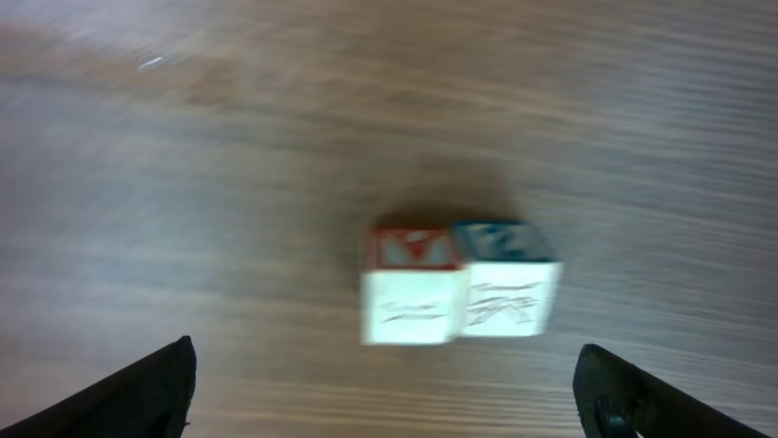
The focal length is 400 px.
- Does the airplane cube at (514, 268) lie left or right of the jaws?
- Should be right.
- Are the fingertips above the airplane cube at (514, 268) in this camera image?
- No.
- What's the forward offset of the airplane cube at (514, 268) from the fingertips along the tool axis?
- 1.4 inches from the fingertips.
